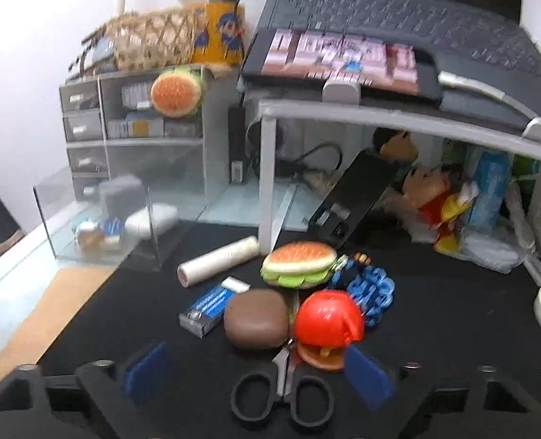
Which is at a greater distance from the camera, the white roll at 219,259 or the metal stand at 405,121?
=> white roll
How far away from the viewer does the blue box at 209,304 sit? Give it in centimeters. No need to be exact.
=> 26
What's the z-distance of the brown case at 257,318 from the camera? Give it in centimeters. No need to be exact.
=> 23
